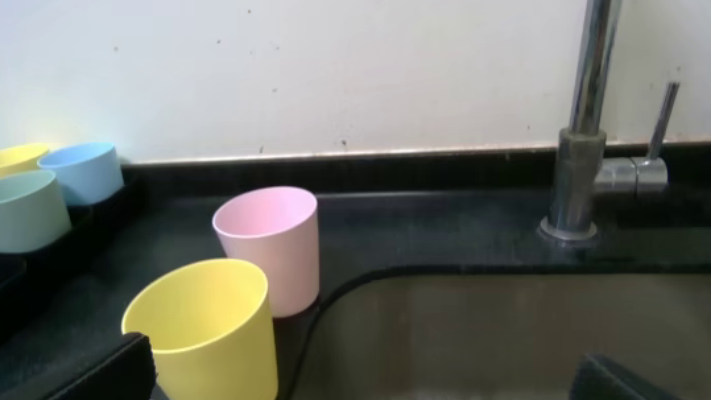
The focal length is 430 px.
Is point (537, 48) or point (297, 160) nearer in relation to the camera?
point (537, 48)

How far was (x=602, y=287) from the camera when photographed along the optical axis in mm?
349

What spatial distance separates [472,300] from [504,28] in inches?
10.64

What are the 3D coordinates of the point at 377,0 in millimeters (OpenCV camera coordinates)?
(23, -197, 434)

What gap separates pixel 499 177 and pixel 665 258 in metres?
0.18

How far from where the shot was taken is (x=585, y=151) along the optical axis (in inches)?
14.19

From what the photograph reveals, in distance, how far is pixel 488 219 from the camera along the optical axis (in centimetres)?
43.3

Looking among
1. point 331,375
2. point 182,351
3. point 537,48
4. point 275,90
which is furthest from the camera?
point 275,90

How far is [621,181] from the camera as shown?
369 mm

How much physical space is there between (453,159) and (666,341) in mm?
259

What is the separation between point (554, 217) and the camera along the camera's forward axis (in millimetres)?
399

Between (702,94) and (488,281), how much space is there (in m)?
0.33

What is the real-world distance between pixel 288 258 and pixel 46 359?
201mm

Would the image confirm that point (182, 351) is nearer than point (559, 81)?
Yes

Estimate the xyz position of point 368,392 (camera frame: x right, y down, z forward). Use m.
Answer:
(0.011, 0.164, 0.362)

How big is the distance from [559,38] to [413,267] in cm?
27.5

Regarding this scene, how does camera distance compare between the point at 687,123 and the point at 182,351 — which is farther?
the point at 687,123

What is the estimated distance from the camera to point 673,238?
37.8 centimetres

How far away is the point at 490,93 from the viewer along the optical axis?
46.2 centimetres

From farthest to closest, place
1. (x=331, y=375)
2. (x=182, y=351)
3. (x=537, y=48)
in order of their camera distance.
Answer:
(x=537, y=48) > (x=331, y=375) > (x=182, y=351)

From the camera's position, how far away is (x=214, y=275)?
266 mm

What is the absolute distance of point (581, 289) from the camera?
35.1cm

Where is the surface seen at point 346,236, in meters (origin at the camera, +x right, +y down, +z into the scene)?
(-0.009, 0.037, 0.429)
